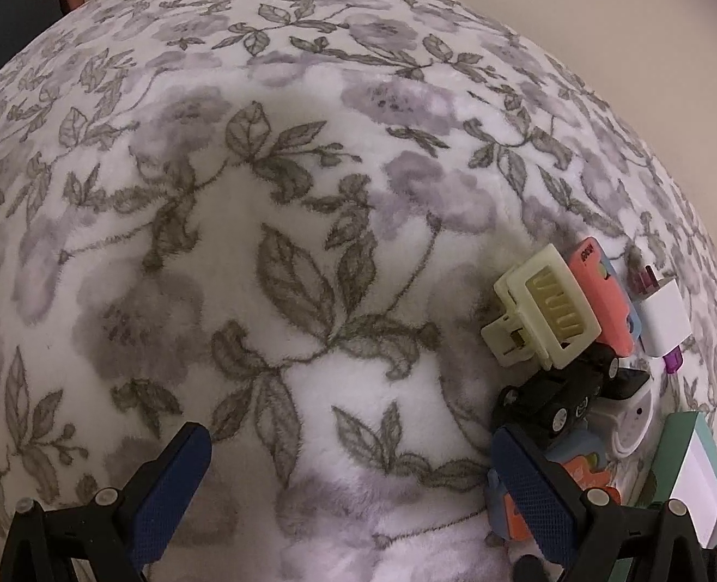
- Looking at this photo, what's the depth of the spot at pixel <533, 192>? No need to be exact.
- 7 in.
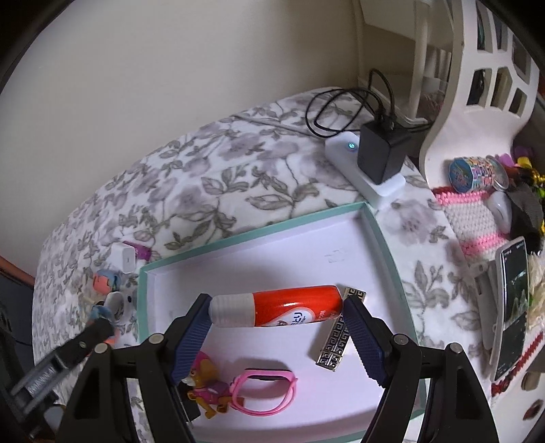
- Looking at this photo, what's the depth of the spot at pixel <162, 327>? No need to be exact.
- 9 in.
